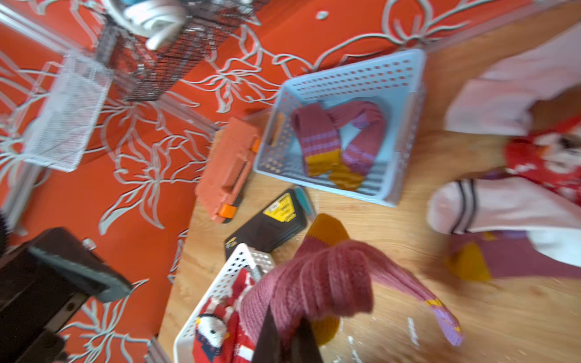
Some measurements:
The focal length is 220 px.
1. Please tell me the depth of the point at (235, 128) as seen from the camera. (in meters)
0.657 meters
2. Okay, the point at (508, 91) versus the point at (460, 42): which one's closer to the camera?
The point at (508, 91)
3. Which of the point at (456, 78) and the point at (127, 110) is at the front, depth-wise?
The point at (456, 78)
